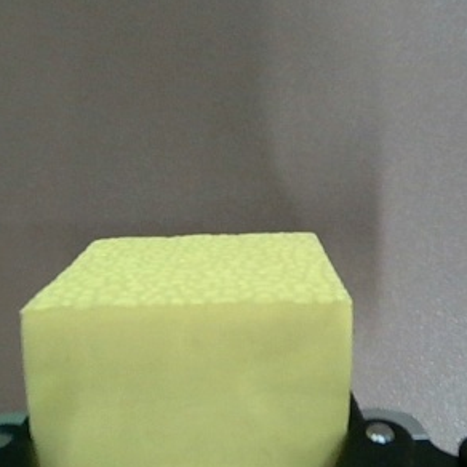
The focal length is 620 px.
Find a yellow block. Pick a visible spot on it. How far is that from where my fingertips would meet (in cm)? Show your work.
Where the fingertips would meet: pixel (204, 371), depth ≈ 16.4 cm
Yellow block: pixel (189, 359), depth ≈ 10.5 cm
Forward = object depth − fingertip depth = 10.5 − 16.4 = -5.9 cm
Right of the fingertips ≈ 0.1 cm
Down from the fingertips ≈ -2.4 cm
Distance = √(forward² + right² + down²) = √((-5.9)² + 0.1² + (-2.4)²) = 6.4 cm
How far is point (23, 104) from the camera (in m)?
0.195
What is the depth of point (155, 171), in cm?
19.0
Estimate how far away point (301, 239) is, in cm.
15.8
